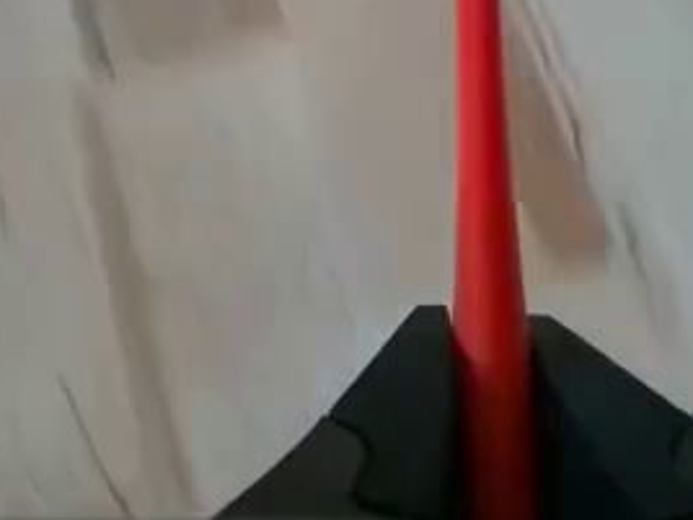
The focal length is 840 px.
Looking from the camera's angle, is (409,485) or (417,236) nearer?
(409,485)

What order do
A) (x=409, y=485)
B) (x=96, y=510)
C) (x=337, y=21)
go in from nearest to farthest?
(x=409, y=485)
(x=96, y=510)
(x=337, y=21)

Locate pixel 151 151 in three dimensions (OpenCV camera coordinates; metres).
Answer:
(-0.037, -0.021, 0.163)

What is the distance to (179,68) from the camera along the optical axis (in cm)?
16.8

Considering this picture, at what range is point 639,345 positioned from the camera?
14.4cm

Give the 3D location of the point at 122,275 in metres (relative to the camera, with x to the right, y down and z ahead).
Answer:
(-0.040, 0.003, 0.156)

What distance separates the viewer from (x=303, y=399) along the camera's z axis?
146mm

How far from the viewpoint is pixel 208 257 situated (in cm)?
15.6

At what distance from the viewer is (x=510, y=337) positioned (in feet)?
0.29

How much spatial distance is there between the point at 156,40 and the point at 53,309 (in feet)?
0.19

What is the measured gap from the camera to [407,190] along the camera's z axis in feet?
0.51

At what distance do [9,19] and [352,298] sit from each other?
0.09 m

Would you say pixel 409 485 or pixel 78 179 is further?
pixel 78 179

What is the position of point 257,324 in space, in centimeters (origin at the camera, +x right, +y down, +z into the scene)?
(-1.6, 1.1, 15.1)

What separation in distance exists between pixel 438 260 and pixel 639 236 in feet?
0.12

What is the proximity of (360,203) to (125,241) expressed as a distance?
1.73 inches

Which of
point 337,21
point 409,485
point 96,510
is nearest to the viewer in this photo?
point 409,485

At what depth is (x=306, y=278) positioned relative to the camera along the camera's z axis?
153 millimetres

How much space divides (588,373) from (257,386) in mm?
75

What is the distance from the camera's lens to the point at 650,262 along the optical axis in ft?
0.49

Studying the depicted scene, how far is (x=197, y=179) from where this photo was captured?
0.527ft
